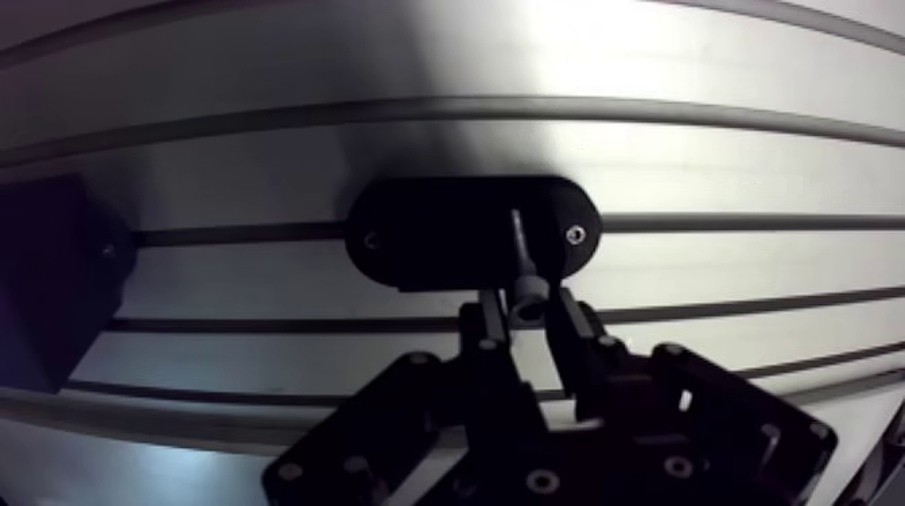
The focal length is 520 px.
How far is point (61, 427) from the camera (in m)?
0.27
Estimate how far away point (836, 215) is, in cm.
21.4
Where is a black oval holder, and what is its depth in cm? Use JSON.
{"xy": [416, 236], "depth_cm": 20.3}
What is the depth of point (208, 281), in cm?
22.8
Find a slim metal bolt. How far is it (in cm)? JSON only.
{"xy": [520, 249], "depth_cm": 18.4}
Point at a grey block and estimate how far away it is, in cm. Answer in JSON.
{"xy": [41, 296], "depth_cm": 16.9}
